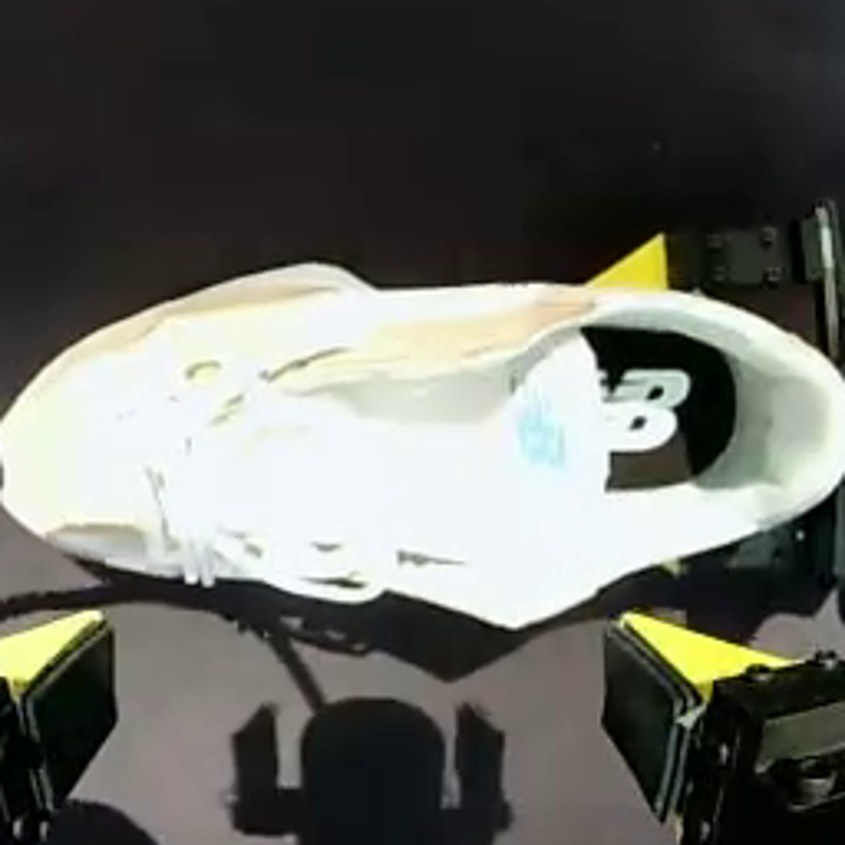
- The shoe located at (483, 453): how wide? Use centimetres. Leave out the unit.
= 8.4
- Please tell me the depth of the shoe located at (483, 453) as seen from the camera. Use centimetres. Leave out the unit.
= 18.6
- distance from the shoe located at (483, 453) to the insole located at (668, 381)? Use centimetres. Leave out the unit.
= 8.9
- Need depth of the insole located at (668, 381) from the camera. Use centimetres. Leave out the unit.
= 23.1
